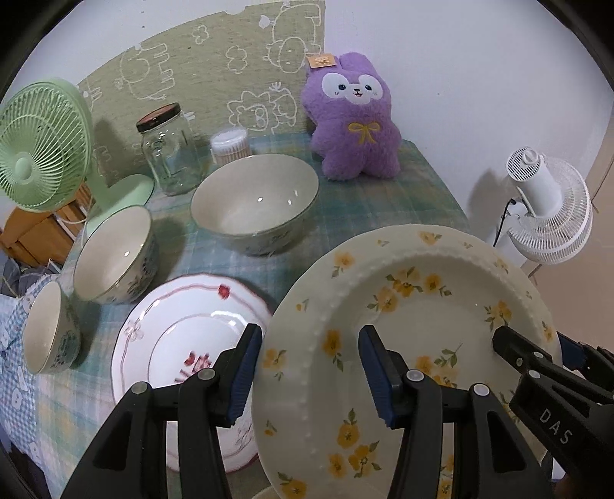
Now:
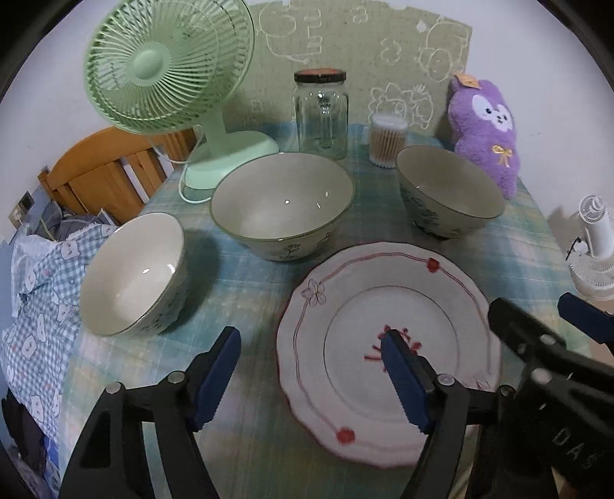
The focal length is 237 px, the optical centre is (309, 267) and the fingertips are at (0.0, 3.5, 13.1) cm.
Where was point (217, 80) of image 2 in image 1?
[69, 162]
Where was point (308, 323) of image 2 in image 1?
[131, 355]
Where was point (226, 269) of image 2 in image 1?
[104, 313]
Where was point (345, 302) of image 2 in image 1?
[161, 334]
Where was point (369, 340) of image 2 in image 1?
[179, 365]
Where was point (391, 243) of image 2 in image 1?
[188, 277]
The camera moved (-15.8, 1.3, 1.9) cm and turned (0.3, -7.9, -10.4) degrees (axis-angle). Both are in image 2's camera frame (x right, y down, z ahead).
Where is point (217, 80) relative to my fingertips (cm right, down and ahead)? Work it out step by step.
Same point in image 1: (69, 162)
Lens distortion: too large to triangulate
Estimated depth ≈ 17.7 cm
Right of the camera ≈ -9.8 cm
Down from the camera ≈ -19.8 cm
From the fingertips = (right, down, depth) − fingertips = (-9.8, -19.8, 17.7) − (0.0, 3.5, 13.1) = (-9.8, -23.3, 4.6) cm
Would closing now pinch that exact spot? no
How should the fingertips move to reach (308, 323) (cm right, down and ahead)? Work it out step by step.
Same point in image 1: (131, 355)
Lens distortion: too large to triangulate
Estimated depth ≈ 17.1 cm
Right of the camera = (x − centre x) × depth / focal length = (308 − 309) × 17.1 / 237 = -0.1 cm
Down from the camera = (y − centre y) × depth / focal length = (323 − 267) × 17.1 / 237 = 4.0 cm
From the fingertips = (right, down, depth) − fingertips = (-0.1, 4.0, 17.1) − (0.0, 3.5, 13.1) = (-0.1, 0.5, 4.0) cm
Would closing now pinch that exact spot? no
